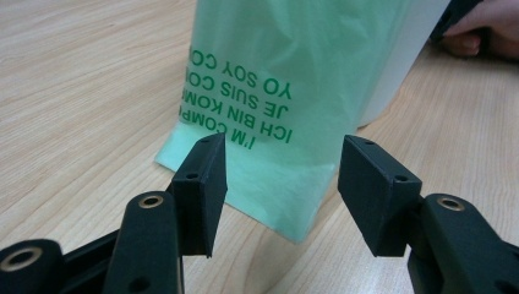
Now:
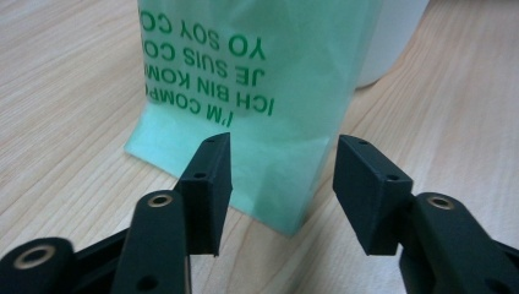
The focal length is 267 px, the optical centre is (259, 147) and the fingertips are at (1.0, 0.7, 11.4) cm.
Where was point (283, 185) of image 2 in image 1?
[294, 200]
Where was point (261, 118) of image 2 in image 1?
[279, 144]
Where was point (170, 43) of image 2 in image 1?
[212, 77]
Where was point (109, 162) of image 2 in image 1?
[140, 169]
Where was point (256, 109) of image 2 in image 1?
[276, 137]
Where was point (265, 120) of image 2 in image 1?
[282, 146]
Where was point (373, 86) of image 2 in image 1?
[366, 127]
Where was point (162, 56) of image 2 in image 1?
[202, 86]
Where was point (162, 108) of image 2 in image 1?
[191, 128]
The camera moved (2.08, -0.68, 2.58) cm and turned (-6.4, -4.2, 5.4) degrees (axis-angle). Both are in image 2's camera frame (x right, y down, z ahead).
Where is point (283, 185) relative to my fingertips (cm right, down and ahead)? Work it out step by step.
In image 1: (294, 200)
Lens distortion: small
With the camera's turn undone = (294, 200) rotated by (6.4, 4.2, -5.4) degrees = (317, 166)
Shift in x = 317 - 283 = 34 px
Pixels from centre = 317 - 259 = 58 px
Depth = (focal length * move right - pixels from centre * move ahead) / shift = (267 * 2.08 - 58 * 2.58) / 34 = (555.36 - 149.64) / 34 = 405.72 / 34 = 11.9 cm
Right of the camera = (x - centre x) * depth / focal length = (283 - 259) * 11.9 / 267 = 1.1 cm
Down from the camera = (y - centre y) * depth / focal length = (185 - 147) * 11.9 / 267 = 1.7 cm
Offset = (right, down, depth) - fingertips = (1.1, 1.7, 11.9) - (1.0, 0.7, 11.4) = (0.1, 1.0, 0.5) cm
If I closed now, would that point be between the fingertips? maybe
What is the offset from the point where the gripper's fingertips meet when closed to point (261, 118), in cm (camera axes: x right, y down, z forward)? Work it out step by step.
In image 1: (279, 144)
Lens distortion: small
With the camera's turn undone = (279, 144) rotated by (6.4, 4.2, -5.4) degrees = (297, 111)
Shift in x = 297 - 261 = 36 px
Pixels from centre = 297 - 259 = 38 px
Depth = (focal length * move right - pixels from centre * move ahead) / shift = (267 * 2.08 - 38 * 2.58) / 36 = (555.36 - 98.04) / 36 = 457.32 / 36 = 12.7 cm
Right of the camera = (x - centre x) * depth / focal length = (261 - 259) * 12.7 / 267 = 0.1 cm
Down from the camera = (y - centre y) * depth / focal length = (118 - 147) * 12.7 / 267 = -1.4 cm
Offset = (right, down, depth) - fingertips = (0.1, -1.4, 12.7) - (1.0, 0.7, 11.4) = (-0.9, -2.1, 1.3) cm
If I closed now, would that point be between the fingertips? no
